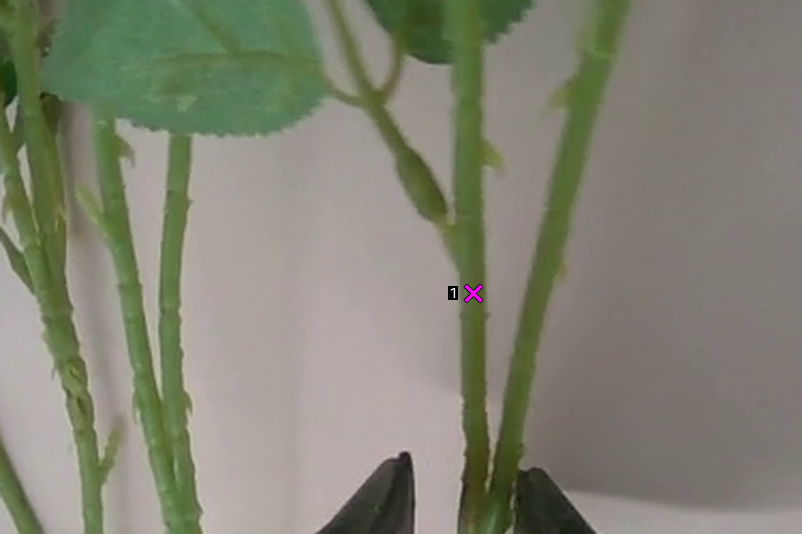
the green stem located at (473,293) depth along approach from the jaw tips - 2.5 centimeters.
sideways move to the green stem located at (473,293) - Right 0.2 centimeters.
